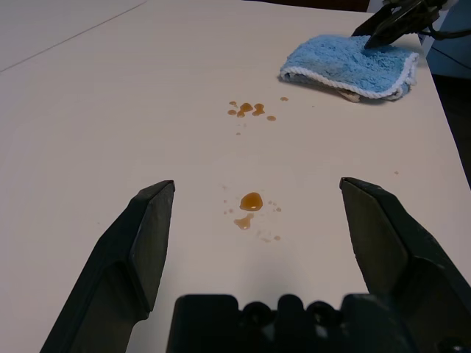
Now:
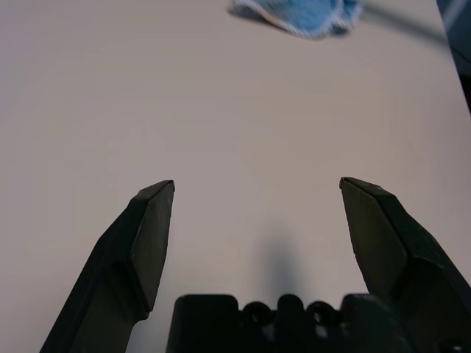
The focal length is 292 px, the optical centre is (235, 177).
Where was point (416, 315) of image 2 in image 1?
on the gripper
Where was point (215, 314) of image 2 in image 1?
on the gripper
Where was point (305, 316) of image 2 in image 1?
on the gripper
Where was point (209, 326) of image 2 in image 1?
on the gripper
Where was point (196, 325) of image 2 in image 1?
on the gripper
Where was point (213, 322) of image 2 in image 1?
on the gripper
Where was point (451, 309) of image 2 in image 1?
on the gripper
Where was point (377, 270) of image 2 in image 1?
on the gripper
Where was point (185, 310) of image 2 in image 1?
on the gripper
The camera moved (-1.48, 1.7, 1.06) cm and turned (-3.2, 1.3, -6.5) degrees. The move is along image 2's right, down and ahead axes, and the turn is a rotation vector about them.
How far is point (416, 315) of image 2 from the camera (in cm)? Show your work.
Same point in image 1: it moves with the camera, so can't triangulate
Estimated depth ≈ 7.7 cm
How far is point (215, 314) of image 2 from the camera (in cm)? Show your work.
Same point in image 1: it moves with the camera, so can't triangulate
Estimated depth ≈ 6.0 cm
